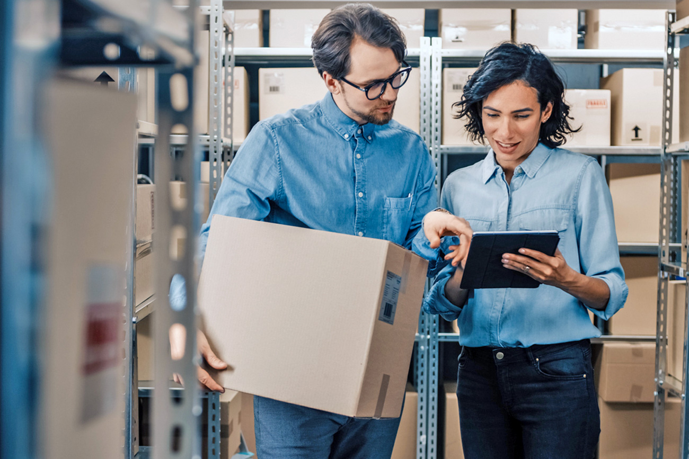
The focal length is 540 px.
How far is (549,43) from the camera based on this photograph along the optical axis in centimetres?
221

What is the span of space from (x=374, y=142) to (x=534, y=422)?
697 mm

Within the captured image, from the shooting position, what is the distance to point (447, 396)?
2223 mm

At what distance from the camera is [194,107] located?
36 cm

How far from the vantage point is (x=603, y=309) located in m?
1.22

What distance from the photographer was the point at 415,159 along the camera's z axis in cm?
118

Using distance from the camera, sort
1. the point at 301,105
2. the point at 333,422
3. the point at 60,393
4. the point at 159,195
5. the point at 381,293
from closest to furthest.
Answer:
the point at 60,393, the point at 159,195, the point at 381,293, the point at 333,422, the point at 301,105

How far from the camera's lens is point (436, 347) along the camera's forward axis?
217 cm

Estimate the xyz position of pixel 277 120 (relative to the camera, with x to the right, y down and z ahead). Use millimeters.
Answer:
(-135, -221, 1087)

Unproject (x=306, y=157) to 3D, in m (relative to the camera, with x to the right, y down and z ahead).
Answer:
(-0.08, -0.14, 1.08)

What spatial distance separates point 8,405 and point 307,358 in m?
0.65

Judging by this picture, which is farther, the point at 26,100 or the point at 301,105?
the point at 301,105

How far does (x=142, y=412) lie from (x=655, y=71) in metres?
2.47

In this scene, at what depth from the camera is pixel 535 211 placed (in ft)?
4.12

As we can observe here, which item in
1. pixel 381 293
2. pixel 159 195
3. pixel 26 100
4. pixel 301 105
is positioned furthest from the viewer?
pixel 301 105

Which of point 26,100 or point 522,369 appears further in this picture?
point 522,369

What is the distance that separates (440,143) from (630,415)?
1.38 m

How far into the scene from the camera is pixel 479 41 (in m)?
2.20

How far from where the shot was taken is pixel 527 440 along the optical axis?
1.18m

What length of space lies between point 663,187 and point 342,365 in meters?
1.64

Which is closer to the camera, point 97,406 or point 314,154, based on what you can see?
point 97,406

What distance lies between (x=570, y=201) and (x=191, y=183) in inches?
42.3

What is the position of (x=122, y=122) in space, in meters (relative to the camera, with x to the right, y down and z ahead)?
(-0.13, -0.06, 0.31)
